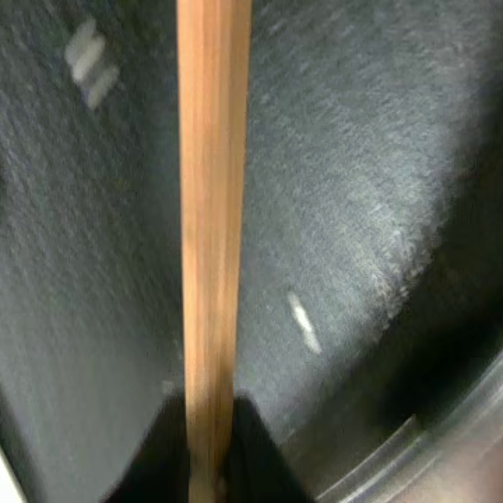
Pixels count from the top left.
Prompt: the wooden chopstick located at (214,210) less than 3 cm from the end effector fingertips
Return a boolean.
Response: False

